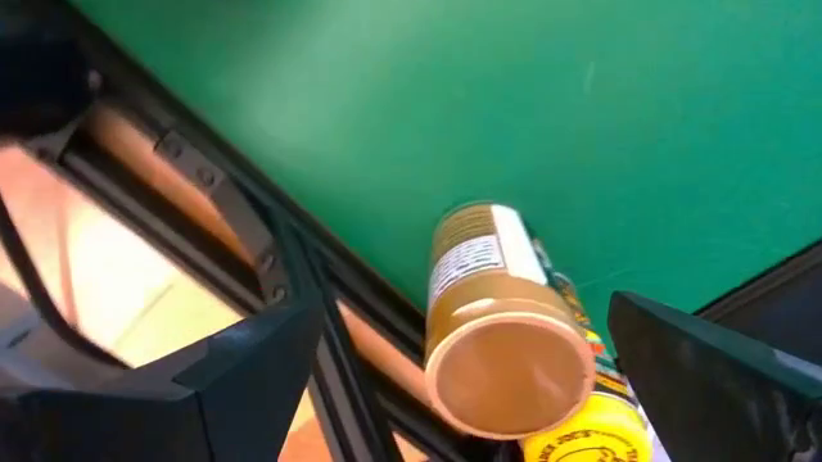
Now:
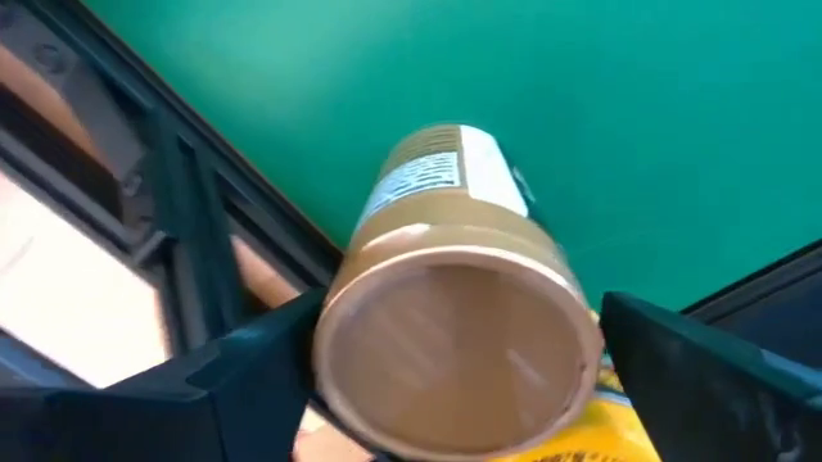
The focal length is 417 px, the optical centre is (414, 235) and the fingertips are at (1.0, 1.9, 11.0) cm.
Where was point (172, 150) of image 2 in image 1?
[288, 235]
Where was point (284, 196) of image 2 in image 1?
[366, 264]
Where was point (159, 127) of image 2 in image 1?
[276, 218]
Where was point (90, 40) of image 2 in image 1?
[226, 159]
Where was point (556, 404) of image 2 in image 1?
[567, 400]
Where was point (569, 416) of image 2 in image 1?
[577, 407]
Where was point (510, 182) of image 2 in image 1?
[533, 257]
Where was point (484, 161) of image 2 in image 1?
[514, 241]
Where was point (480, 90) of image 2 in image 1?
[504, 178]
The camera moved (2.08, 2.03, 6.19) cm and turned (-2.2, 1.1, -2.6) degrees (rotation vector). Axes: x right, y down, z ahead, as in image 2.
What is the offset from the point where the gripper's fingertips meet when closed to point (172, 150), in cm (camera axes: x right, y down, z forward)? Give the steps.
Match in image 1: (288, 235)
Lens distortion: small
Without the rotation = (288, 235) rotated by (2.2, -1.1, 2.6) degrees = (280, 213)
Shift in x = 280 - 172 = 108 px
Pixels from centre = 280 - 414 = -134 px
Depth = (focal length * move right - pixels from centre * move ahead) / shift = (417 * 2.08 - (-134) * 6.19) / 108 = (867.36 - (-829.46)) / 108 = 1696.82 / 108 = 15.7 cm
Right of the camera = (x - centre x) * depth / focal length = (172 - 414) * 15.7 / 417 = -9.1 cm
Down from the camera = (y - centre y) * depth / focal length = (150 - 235) * 15.7 / 417 = -3.2 cm
From the fingertips = (right, down, depth) - fingertips = (-9.1, -3.2, 15.7) - (1.0, 1.9, 11.0) = (-10.1, -5.1, 4.7) cm
Between the fingers? no
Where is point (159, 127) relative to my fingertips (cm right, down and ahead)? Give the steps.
Match in image 1: (276, 218)
Lens distortion: small
Without the rotation = (276, 218) rotated by (2.2, -1.1, 2.6) degrees = (268, 195)
Shift in x = 268 - 159 = 109 px
Pixels from centre = 268 - 414 = -146 px
Depth = (focal length * move right - pixels from centre * move ahead) / shift = (417 * 2.08 - (-146) * 6.19) / 109 = (867.36 - (-903.74)) / 109 = 1771.1 / 109 = 16.2 cm
Right of the camera = (x - centre x) * depth / focal length = (159 - 414) * 16.2 / 417 = -9.9 cm
Down from the camera = (y - centre y) * depth / focal length = (127 - 235) * 16.2 / 417 = -4.2 cm
From the fingertips = (right, down, depth) - fingertips = (-9.9, -4.2, 16.2) - (1.0, 1.9, 11.0) = (-10.9, -6.1, 5.2) cm
Between the fingers? no
